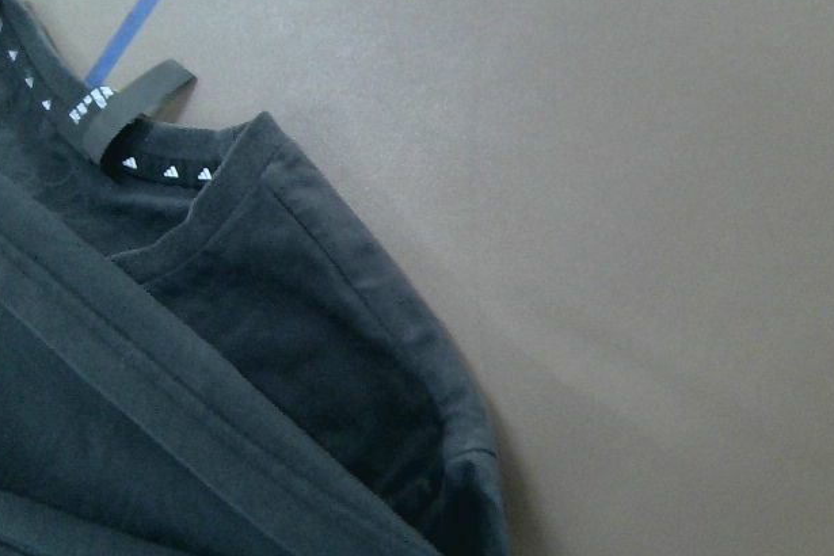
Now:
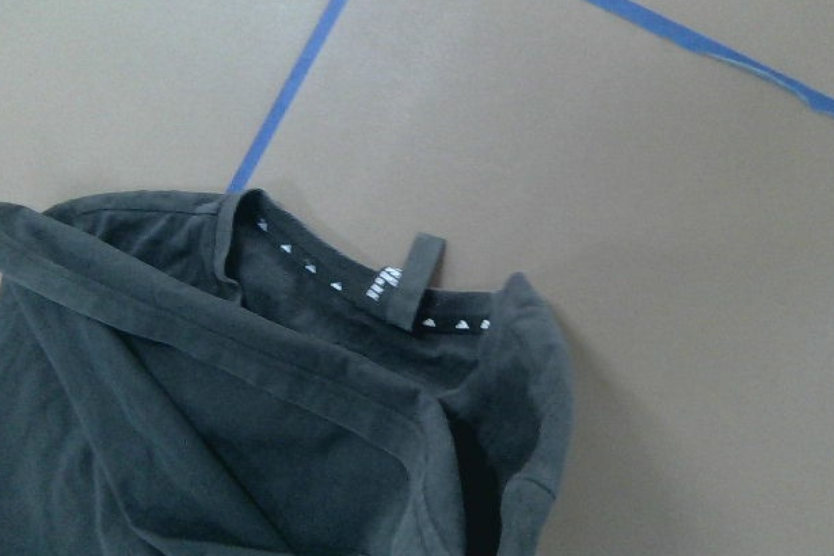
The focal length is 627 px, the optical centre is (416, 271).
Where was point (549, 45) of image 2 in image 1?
out of view
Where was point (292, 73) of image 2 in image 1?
out of view
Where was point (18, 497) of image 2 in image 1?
out of view
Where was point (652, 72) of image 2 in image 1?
out of view
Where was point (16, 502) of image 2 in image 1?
out of view
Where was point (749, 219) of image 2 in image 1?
out of view
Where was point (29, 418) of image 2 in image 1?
out of view
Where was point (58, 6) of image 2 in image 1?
out of view
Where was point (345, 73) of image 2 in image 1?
out of view
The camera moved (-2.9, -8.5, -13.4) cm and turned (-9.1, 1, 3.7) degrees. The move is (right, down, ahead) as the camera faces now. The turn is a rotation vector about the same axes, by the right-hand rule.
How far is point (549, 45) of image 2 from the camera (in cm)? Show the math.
Match in image 1: out of view, so can't triangulate
Estimated depth ≈ 34.0 cm
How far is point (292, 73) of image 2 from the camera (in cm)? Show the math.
Match in image 1: out of view, so can't triangulate
Estimated depth ≈ 38.3 cm
